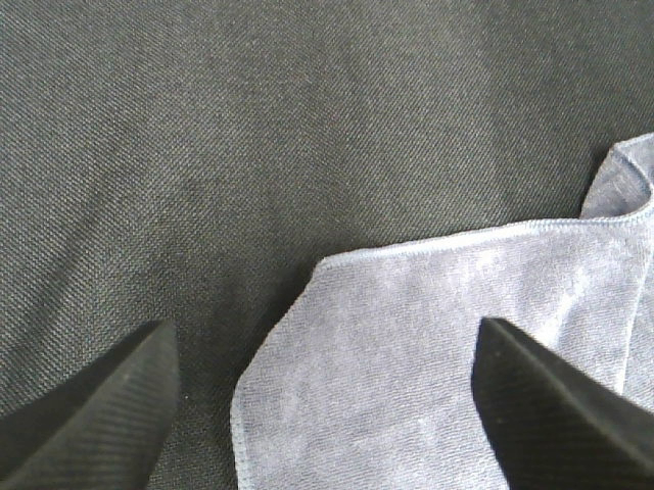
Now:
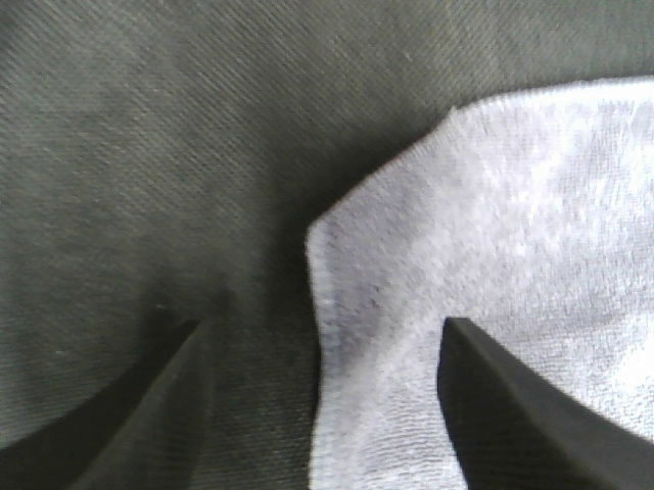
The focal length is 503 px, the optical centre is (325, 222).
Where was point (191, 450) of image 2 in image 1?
on the gripper
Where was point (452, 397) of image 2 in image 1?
on the gripper
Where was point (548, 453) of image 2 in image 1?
on the gripper
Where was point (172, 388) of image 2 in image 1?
on the gripper
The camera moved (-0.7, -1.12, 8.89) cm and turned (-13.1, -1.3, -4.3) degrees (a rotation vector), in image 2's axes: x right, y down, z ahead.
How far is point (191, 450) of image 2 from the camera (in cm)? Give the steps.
Same point in image 1: it moves with the camera, so can't triangulate
Estimated depth ≈ 10.2 cm
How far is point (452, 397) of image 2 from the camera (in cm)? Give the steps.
Same point in image 1: it moves with the camera, so can't triangulate
Estimated depth ≈ 11.1 cm
